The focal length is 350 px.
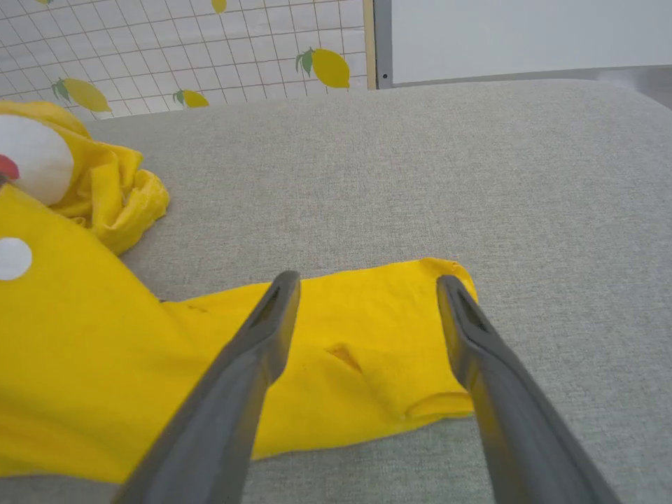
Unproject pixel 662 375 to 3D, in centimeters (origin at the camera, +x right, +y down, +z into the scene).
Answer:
(14.9, 5.7, 14.5)

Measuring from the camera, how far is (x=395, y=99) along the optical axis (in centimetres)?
32.5

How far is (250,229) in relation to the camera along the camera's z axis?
22.5 centimetres

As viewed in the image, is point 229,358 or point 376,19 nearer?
point 229,358

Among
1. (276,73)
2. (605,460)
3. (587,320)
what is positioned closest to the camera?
(605,460)

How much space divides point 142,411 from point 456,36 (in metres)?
1.026

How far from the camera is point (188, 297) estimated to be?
196mm

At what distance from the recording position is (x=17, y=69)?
77.6 centimetres

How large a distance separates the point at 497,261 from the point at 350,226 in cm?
8.9

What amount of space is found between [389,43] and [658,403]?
0.947m

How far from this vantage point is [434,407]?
0.141m

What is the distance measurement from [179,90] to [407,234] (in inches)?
31.91

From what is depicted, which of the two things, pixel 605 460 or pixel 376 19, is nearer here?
pixel 605 460

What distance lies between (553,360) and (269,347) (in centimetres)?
14.1

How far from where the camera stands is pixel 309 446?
142mm

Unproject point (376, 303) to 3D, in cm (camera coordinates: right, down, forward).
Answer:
(2.2, 2.7, 18.0)

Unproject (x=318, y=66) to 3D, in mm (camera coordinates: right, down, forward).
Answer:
(-38, -410, 759)

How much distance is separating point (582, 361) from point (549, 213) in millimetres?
98

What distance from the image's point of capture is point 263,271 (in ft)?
0.661

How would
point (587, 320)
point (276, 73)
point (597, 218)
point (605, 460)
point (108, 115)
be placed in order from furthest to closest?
1. point (108, 115)
2. point (276, 73)
3. point (597, 218)
4. point (587, 320)
5. point (605, 460)

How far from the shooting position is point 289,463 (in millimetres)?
141

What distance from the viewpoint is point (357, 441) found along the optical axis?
0.141 m

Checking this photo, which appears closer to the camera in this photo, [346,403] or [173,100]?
[346,403]
